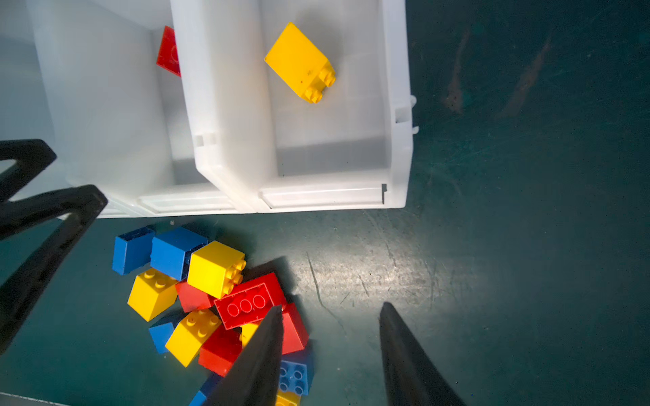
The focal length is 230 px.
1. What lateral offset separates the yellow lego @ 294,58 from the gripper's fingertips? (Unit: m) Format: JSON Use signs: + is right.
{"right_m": -0.020}
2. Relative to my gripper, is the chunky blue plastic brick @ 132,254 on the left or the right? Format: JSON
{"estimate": "left"}
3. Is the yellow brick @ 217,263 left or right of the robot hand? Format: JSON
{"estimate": "left"}
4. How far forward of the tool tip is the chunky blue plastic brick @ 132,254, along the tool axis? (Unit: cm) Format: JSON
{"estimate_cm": 13.2}
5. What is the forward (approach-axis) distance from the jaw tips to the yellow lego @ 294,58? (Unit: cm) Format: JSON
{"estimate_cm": 12.9}
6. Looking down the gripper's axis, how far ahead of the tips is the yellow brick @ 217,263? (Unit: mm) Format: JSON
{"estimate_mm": 106}
